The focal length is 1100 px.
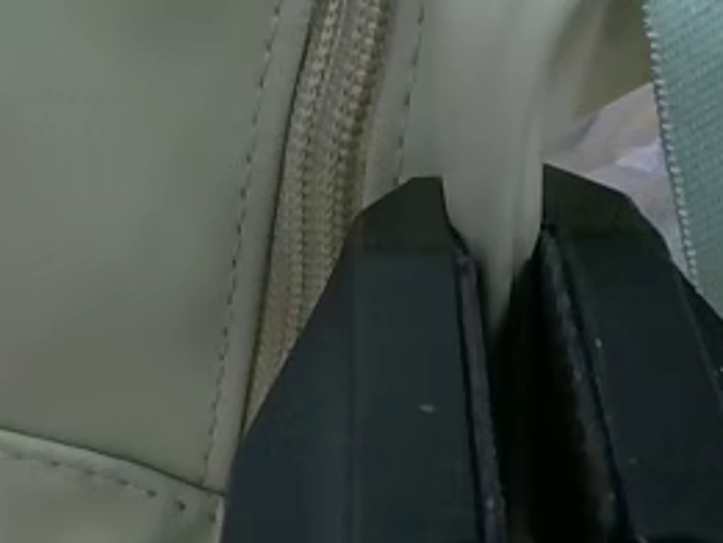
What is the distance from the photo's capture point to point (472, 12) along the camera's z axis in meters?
0.09

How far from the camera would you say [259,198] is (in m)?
0.11

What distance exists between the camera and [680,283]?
0.247 feet

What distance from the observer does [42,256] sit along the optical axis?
0.12 meters

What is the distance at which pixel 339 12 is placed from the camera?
3.95 inches

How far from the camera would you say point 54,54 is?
11.5 cm

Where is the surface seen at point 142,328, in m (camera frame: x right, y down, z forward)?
(-0.024, 0.006, 0.120)

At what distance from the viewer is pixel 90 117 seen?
0.12 m

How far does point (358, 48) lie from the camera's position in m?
0.10

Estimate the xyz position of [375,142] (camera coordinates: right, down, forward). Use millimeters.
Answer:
(1, -12, 101)

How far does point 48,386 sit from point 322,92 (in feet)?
0.17

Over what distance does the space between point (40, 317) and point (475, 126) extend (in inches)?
2.44

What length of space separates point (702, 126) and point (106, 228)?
62mm

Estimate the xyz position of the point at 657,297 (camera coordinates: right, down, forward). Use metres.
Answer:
(0.020, 0.002, 0.074)

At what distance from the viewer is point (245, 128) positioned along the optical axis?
0.354 feet
